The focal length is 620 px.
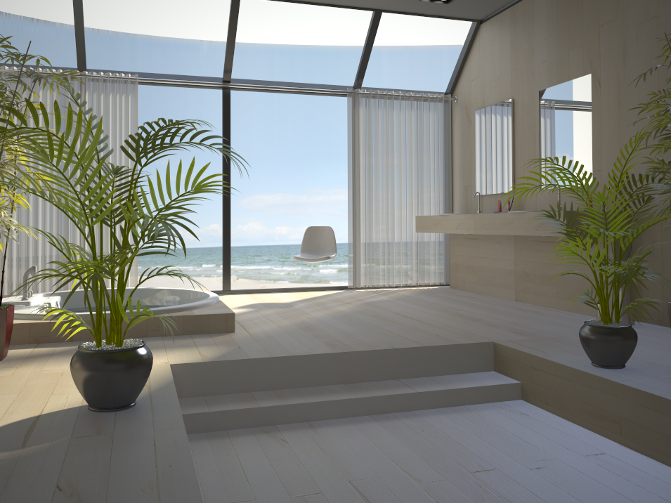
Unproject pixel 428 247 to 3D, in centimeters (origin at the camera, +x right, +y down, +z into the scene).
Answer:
(100, -4, 671)

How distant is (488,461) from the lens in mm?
2558

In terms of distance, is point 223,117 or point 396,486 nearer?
point 396,486

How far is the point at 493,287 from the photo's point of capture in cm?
590

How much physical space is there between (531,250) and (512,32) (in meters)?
2.06

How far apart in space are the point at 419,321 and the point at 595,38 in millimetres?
2547

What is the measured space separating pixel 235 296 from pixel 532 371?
3.34 meters

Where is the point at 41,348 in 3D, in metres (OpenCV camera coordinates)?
(-1.65, 0.54, 3.53)

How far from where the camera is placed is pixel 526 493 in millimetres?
2264

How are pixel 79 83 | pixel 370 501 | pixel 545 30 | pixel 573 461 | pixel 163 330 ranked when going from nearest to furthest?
pixel 370 501
pixel 573 461
pixel 163 330
pixel 545 30
pixel 79 83

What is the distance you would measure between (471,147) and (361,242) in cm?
152

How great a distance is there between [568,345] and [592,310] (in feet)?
3.99

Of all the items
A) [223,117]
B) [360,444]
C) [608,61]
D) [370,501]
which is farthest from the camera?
[223,117]

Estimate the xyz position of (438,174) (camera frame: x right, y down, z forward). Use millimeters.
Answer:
(1110, -833, 6698)

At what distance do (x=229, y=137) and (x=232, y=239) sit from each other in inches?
410

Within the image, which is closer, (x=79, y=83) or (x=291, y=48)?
(x=79, y=83)

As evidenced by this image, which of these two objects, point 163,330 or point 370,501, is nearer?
point 370,501

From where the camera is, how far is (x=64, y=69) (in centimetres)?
564

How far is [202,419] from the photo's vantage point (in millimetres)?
2912

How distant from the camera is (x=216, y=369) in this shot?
3.19 metres

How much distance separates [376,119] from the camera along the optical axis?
646cm

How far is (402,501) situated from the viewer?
2.20 metres

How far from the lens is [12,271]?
5.48 m
